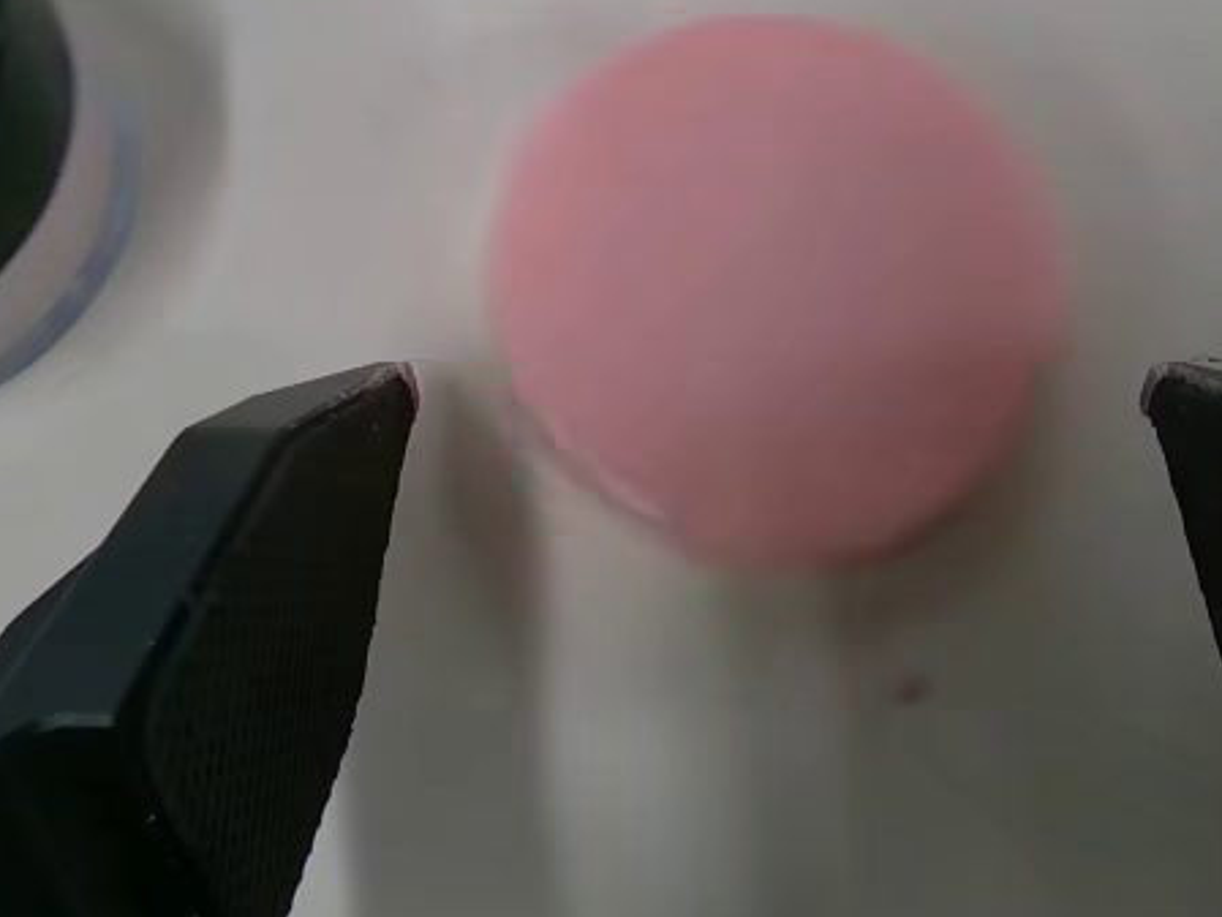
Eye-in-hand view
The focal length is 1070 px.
### How wide should I open the fingers to get around the pink makeup sponge?
1. 5 centimetres
2. 13 centimetres
3. 8 centimetres
4. 3 centimetres
1

